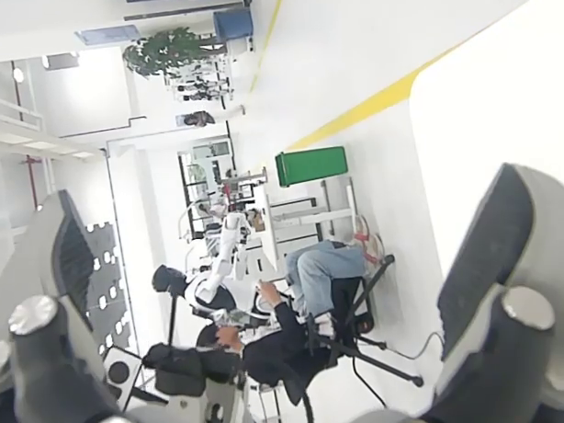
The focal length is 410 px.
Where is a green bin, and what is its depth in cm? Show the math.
Position in the image: (319, 163)
Opposite edges: (276, 170), (345, 160)
Size in pixels = sqrt((345 - 276)**2 + (170 - 160)**2) = 70 px
Actual size ~ 48.8 cm
Distance from the camera = focal length * actual size / size in pixels = 410 * 48.8 / 70 = 285.8 cm
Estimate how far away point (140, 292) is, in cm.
700.0
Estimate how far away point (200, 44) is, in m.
5.550
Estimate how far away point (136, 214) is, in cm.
719.3
